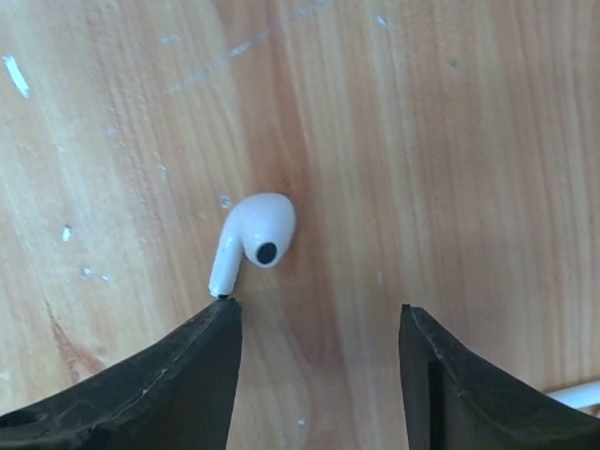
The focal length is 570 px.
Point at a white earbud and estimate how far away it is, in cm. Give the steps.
Position in the image: (257, 230)
Edges: (219, 238), (282, 254)
Apparent span = √((282 - 219)² + (254 - 238)²) = 65 px
True span ≈ 1.6 cm
Depth = focal length × true span / apparent span = 570 × 1.6 / 65 = 14.0 cm
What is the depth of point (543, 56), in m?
0.14
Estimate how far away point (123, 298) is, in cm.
14.8
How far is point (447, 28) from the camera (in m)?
0.13
